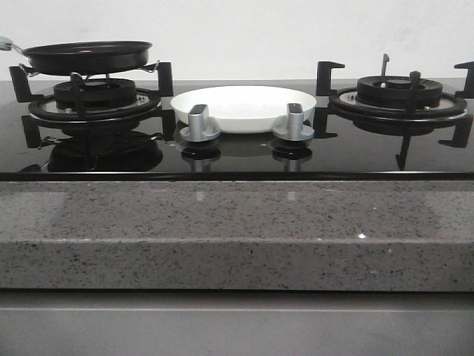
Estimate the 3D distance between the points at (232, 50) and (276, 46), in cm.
9.3
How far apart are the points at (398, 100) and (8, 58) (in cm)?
78.4
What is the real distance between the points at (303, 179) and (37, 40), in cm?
72.3
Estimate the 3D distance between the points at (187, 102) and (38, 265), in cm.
31.4
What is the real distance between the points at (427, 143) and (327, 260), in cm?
71.6
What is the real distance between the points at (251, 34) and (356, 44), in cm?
22.1
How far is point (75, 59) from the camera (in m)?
0.430
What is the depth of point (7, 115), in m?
0.830
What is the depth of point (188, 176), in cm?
31.3
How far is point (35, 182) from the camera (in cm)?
31.4
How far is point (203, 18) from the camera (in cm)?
74.6
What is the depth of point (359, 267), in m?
0.239
